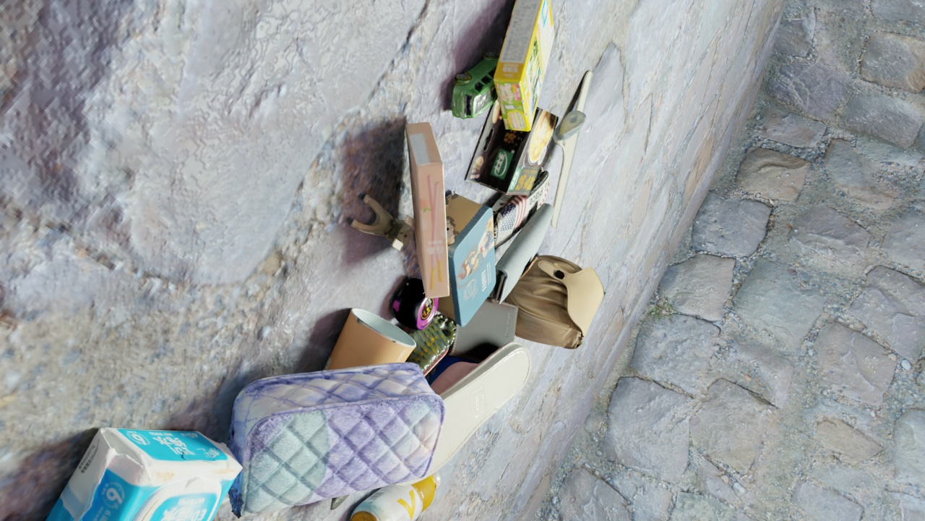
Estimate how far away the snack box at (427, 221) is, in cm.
65.8
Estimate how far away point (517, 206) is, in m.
0.909
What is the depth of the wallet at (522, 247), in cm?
95.0
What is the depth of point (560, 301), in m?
1.060
